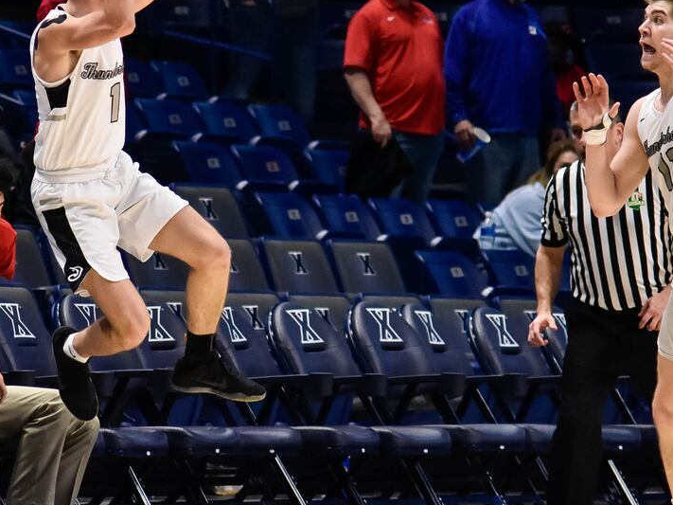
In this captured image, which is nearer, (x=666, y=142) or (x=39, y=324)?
(x=666, y=142)

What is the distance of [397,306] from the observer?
55.4 feet

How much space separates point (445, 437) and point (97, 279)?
3.71 m

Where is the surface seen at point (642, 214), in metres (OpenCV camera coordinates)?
(1.18, -0.15, 14.18)

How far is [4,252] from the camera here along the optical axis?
516 inches

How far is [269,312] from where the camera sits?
16.5 m

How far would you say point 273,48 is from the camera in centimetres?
2193

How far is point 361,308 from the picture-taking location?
16.4 meters

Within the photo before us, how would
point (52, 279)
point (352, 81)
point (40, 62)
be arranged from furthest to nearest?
point (352, 81) → point (52, 279) → point (40, 62)

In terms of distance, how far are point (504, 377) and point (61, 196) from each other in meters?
5.04

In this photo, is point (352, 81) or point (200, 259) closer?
point (200, 259)

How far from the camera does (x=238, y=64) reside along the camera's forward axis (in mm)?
21992

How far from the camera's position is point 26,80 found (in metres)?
20.1

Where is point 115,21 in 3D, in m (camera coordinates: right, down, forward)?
(-0.65, -0.68, 10.87)

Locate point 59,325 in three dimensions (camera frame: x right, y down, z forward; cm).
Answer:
(-113, 30, 1506)

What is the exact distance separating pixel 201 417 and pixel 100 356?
302 centimetres

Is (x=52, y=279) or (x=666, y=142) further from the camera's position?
(x=52, y=279)

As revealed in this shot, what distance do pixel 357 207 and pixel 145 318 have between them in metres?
7.65

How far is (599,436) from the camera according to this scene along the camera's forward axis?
46.5ft

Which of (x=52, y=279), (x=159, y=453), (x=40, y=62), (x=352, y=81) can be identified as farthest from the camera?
(x=352, y=81)

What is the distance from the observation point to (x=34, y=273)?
53.8 ft

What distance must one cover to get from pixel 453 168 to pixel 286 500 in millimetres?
7839

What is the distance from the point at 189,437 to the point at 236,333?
205 centimetres
